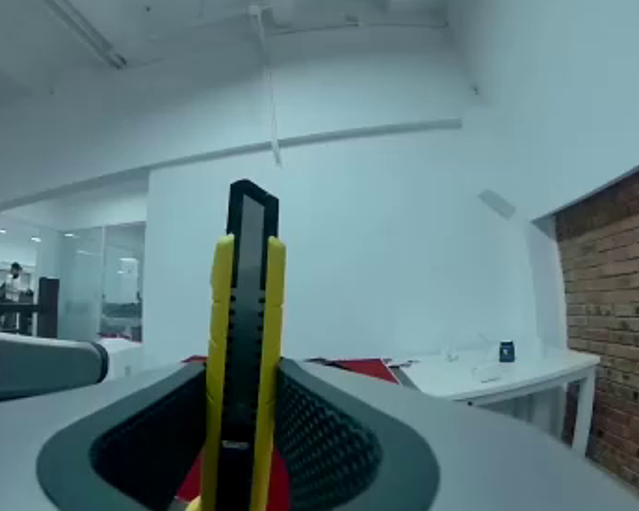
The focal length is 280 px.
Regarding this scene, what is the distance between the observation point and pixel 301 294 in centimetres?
167.5

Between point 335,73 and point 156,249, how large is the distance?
1.821 m

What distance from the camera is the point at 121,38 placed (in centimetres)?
165.8

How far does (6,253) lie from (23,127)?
7.627ft

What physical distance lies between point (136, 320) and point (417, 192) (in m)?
3.918

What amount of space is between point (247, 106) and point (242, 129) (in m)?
0.192

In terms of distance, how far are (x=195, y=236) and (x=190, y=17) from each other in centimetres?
186.0

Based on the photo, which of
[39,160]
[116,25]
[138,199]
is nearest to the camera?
[116,25]

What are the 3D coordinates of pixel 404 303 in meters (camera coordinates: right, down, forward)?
(0.487, 0.277, 1.638)

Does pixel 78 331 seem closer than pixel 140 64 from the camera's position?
No

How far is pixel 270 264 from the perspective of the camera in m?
0.109

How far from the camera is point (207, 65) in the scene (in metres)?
1.887

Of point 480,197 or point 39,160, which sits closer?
point 480,197

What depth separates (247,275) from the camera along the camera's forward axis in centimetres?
10.6

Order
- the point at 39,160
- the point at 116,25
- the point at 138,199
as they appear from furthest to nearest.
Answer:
1. the point at 138,199
2. the point at 39,160
3. the point at 116,25

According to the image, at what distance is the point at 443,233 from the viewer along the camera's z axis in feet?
5.519

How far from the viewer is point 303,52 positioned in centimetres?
184.7

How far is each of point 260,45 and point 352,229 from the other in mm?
1600

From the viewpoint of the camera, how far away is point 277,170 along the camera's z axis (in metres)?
1.794

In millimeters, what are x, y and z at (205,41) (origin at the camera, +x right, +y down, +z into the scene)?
(-904, -1855, 1884)

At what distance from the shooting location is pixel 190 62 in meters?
1.905

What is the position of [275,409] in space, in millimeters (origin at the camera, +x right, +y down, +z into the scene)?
(-15, 61, 104)

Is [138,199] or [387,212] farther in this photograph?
[138,199]
